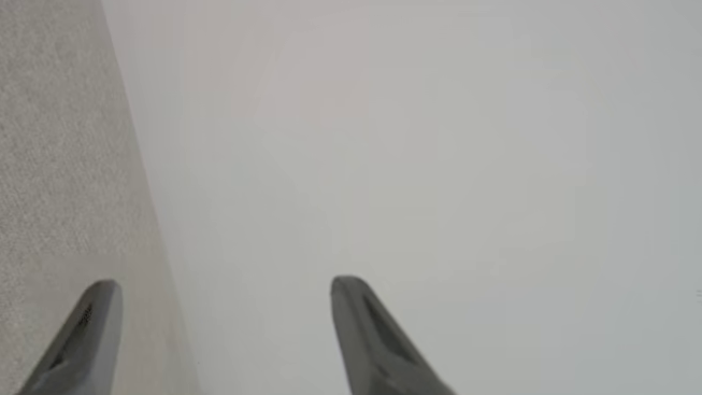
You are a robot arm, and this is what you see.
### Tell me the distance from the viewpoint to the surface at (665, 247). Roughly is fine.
About 611 mm

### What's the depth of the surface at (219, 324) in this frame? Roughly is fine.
About 716 mm

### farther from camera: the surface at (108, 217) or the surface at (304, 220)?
The surface at (304, 220)

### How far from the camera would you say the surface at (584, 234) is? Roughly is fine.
About 612 mm

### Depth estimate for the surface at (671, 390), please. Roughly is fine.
About 704 mm

